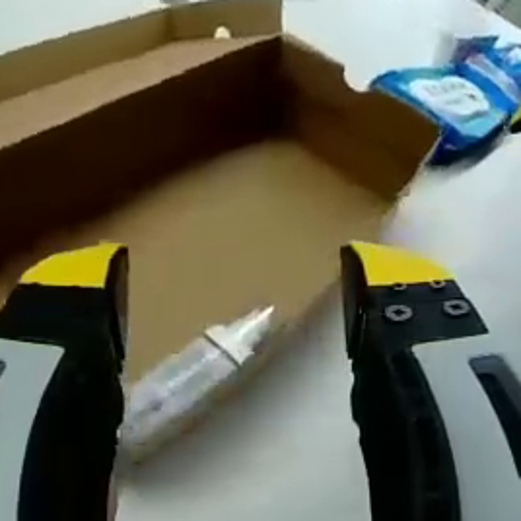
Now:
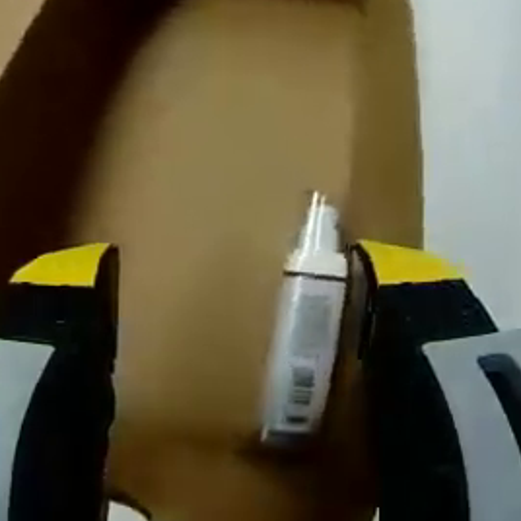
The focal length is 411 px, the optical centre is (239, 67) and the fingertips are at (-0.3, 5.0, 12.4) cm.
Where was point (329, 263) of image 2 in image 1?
[240, 351]
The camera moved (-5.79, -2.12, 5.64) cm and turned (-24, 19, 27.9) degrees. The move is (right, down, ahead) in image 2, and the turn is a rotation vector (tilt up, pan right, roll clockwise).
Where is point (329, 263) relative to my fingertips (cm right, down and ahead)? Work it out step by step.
Same point in image 1: (240, 351)
Lens distortion: too large to triangulate
Depth by eye ≈ 15.9 cm
Right of the camera ≈ 3.9 cm
Down from the camera ≈ 8.4 cm
From the fingertips = (right, down, depth) - fingertips = (3.9, 8.4, 15.9) - (-0.3, 5.0, 12.4) = (4.2, 3.4, 3.5) cm
Would closing now pinch that exact spot? no
